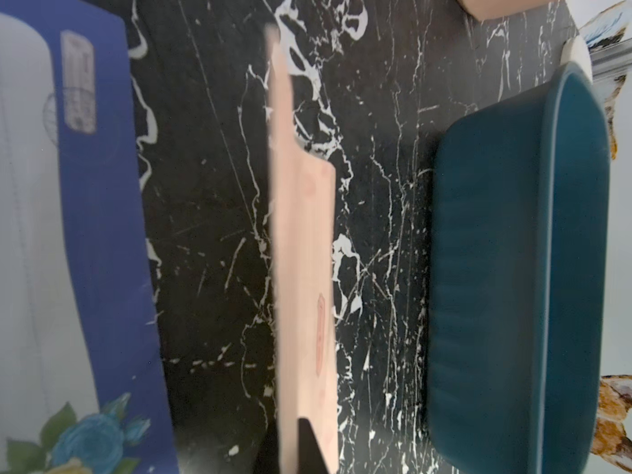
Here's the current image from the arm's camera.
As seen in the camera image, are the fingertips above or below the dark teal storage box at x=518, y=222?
Below

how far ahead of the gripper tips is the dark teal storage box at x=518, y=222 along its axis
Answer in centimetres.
~8.1 centimetres

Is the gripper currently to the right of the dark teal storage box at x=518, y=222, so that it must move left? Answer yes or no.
No

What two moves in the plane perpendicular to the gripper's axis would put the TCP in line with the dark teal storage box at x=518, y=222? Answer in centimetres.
Right by 11.4 centimetres, up by 3.7 centimetres

